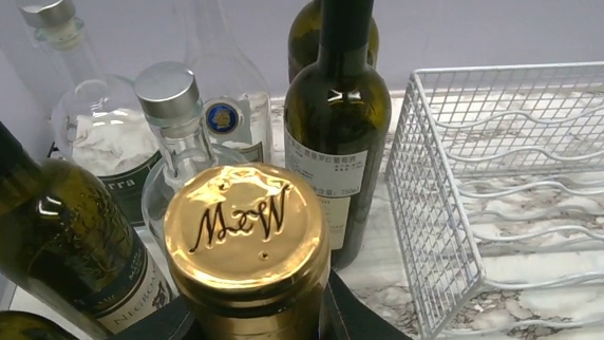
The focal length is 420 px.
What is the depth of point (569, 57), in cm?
54.6
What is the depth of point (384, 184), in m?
0.483
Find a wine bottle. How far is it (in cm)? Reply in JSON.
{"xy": [51, 228], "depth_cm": 21.6}
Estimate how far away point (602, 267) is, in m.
0.416
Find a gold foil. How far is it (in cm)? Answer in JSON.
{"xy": [246, 228], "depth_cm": 8.8}
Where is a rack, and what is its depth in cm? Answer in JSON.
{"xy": [506, 168], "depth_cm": 49.1}
